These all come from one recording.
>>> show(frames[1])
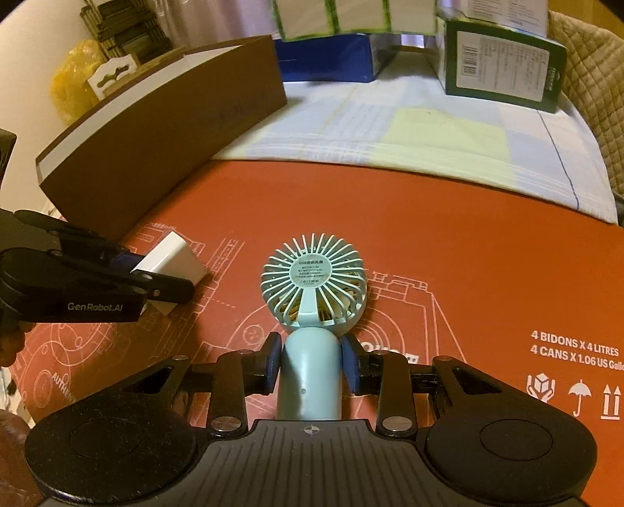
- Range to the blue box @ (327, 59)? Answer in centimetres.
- 39.3 centimetres
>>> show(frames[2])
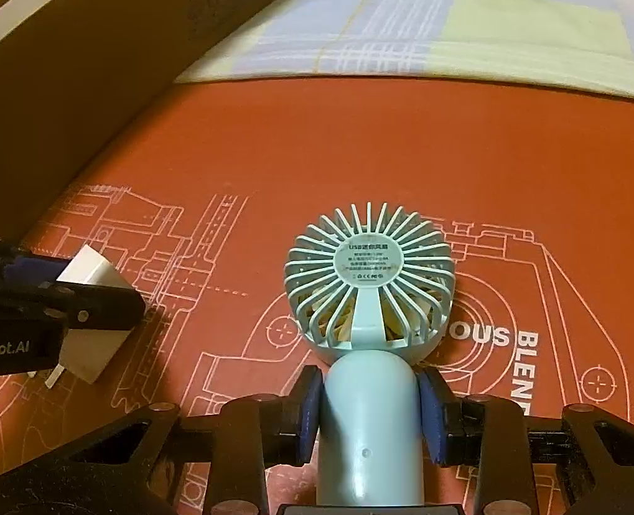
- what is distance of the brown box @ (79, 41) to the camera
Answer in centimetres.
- 26.8 centimetres
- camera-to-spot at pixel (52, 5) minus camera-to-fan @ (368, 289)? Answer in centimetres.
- 9.3 centimetres
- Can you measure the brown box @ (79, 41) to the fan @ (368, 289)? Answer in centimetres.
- 27.2 centimetres
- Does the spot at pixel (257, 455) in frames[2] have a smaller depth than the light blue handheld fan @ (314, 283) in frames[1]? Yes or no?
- yes
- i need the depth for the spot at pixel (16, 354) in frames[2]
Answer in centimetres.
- 12.8 centimetres
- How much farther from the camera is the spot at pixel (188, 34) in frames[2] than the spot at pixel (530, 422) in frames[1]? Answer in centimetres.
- 29.9 centimetres
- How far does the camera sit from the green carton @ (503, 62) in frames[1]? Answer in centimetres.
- 27.3 centimetres
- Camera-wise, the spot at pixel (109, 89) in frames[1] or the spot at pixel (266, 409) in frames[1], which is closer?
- the spot at pixel (266, 409) in frames[1]
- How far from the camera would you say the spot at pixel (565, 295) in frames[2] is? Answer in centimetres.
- 18.0 centimetres
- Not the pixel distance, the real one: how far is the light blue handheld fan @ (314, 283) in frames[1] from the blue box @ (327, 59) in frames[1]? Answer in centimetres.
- 43.5 centimetres
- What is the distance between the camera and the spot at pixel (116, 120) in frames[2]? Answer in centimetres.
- 32.4 centimetres
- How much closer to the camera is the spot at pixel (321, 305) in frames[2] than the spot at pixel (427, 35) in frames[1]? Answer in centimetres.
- 17.4 centimetres
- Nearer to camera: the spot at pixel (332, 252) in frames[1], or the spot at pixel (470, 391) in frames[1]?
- the spot at pixel (470, 391) in frames[1]
